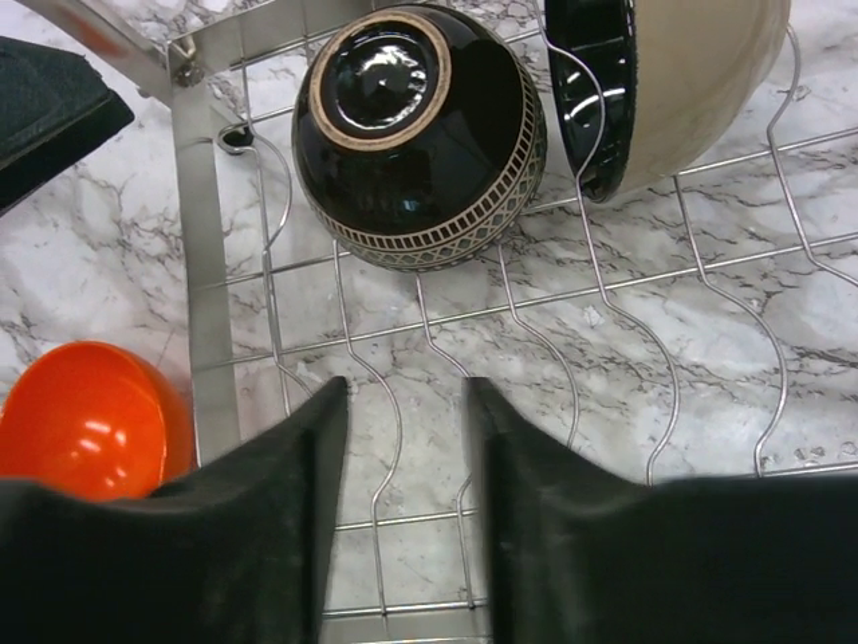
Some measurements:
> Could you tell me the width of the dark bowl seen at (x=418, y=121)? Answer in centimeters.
9.5
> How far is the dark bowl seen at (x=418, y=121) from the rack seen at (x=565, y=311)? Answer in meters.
0.127
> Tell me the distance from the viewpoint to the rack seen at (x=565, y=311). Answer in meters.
0.264
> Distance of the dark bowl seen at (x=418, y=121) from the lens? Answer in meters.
0.180
